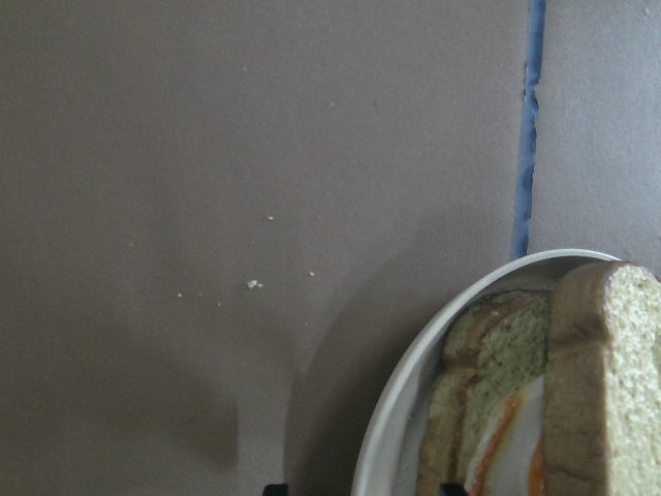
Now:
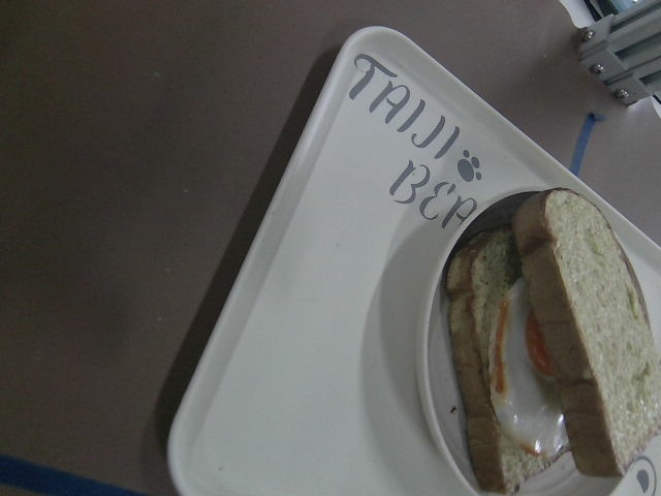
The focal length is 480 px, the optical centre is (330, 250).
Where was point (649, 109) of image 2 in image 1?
out of view
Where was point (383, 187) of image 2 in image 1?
out of view
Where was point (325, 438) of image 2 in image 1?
out of view
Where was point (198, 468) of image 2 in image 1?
out of view
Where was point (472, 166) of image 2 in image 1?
out of view
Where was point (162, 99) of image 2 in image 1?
out of view
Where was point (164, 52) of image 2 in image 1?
out of view
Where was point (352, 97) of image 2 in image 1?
out of view
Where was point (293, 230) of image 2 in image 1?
out of view
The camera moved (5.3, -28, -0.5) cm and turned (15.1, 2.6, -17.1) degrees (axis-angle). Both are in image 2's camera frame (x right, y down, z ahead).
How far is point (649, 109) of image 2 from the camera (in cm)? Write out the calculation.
Match in image 1: out of view, so can't triangulate
Depth ≈ 41.0 cm
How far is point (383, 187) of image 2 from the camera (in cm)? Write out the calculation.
Match in image 1: out of view, so can't triangulate
Depth ≈ 26.9 cm
